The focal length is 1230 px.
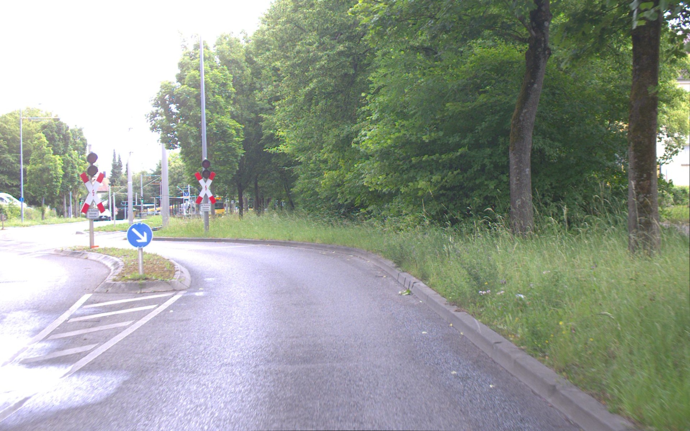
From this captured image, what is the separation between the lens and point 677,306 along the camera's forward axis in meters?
10.4

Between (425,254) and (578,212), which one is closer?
(425,254)

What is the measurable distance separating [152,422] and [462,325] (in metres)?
5.93

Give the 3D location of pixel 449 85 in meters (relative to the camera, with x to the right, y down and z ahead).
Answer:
(2.13, -2.51, 24.68)

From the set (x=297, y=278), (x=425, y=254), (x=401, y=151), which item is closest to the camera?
(x=425, y=254)

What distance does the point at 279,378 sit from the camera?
991 centimetres

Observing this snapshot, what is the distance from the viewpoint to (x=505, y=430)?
7835 mm

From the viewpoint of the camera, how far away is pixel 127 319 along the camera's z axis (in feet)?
48.5

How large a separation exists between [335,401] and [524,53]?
756 inches

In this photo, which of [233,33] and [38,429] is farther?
[233,33]

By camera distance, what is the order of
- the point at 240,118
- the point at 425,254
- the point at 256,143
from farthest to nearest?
the point at 256,143, the point at 240,118, the point at 425,254

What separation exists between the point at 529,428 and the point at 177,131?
4744 cm

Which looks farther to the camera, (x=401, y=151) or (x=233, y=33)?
(x=233, y=33)

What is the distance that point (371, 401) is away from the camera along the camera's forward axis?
8.82 metres

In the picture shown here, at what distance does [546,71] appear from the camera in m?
23.1

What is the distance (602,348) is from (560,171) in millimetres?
15307

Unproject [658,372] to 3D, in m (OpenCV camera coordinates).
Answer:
(2.13, 1.08, 8.31)

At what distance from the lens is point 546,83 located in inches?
911

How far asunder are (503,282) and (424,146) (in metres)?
11.2

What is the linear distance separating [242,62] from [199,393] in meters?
55.4

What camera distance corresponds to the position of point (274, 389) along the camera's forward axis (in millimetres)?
9324

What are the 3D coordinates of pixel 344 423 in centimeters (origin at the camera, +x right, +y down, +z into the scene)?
(1, 138, 805)

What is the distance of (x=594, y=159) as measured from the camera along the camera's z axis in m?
24.3
